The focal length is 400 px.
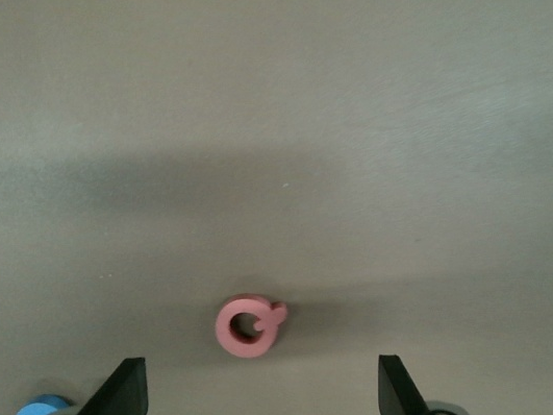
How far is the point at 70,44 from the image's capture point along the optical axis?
204 millimetres

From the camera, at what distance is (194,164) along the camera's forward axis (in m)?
0.21

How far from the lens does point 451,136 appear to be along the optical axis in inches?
7.92

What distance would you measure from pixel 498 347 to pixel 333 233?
0.363 feet

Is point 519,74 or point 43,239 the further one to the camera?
point 43,239

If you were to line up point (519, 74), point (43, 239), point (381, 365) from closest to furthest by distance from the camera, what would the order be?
point (381, 365), point (519, 74), point (43, 239)

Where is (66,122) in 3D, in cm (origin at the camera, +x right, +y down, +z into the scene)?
(-10.7, -4.3, 20.9)

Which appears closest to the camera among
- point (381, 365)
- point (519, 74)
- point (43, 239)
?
point (381, 365)

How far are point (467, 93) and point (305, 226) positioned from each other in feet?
0.34

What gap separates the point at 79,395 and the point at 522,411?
24.9 cm

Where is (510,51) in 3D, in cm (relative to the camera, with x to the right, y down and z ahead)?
(11.5, -7.7, 19.5)

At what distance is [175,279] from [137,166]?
0.206 feet

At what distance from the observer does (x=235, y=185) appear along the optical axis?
20.9cm

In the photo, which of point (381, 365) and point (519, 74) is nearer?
point (381, 365)

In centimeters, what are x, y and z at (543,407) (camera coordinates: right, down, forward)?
(14.9, 11.1, 21.5)

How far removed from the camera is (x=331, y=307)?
214mm

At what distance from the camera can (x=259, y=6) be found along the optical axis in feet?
0.65

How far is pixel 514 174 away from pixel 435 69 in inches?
2.65

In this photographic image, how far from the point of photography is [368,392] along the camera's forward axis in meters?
0.22

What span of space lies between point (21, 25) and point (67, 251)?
115mm

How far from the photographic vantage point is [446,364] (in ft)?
0.71

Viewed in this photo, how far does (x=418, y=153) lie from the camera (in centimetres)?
20.3

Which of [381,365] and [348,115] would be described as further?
[348,115]
